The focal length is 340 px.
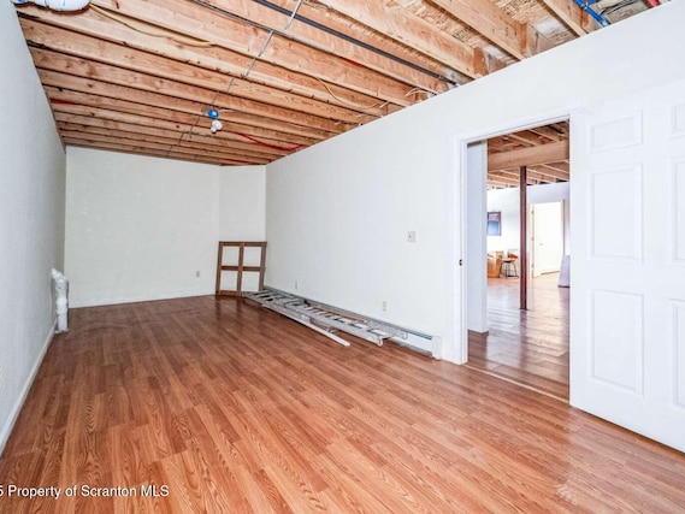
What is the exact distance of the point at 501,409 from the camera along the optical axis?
90.1 inches

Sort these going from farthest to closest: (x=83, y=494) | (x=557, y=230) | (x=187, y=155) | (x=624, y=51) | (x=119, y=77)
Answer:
(x=557, y=230) → (x=187, y=155) → (x=119, y=77) → (x=624, y=51) → (x=83, y=494)

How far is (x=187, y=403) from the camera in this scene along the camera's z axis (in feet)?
7.80

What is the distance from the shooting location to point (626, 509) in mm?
1445

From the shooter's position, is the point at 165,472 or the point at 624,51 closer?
the point at 165,472

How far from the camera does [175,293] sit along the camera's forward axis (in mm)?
6384

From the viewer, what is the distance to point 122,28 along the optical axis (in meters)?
2.41

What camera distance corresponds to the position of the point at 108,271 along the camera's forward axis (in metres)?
5.74

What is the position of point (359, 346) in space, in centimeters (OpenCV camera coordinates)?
(18, 95, 366)

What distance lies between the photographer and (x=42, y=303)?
10.9 feet

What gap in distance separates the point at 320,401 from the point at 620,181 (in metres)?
2.39

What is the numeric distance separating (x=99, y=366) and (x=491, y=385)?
336 cm

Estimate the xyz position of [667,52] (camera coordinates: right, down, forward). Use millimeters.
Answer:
(1781, -1121, 1862)

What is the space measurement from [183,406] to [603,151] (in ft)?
10.5

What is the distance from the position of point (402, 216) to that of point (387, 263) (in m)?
0.56

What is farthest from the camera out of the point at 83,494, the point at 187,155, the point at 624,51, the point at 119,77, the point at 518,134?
the point at 187,155

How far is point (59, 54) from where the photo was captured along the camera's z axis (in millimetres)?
2784

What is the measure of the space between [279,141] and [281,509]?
15.4 ft

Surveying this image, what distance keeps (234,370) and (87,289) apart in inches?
163

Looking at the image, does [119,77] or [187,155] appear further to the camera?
[187,155]

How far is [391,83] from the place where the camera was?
3341 mm

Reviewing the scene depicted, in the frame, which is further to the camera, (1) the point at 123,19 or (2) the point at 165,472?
(1) the point at 123,19

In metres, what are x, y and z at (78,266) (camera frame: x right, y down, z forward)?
(-4.22, 0.15, 5.49)
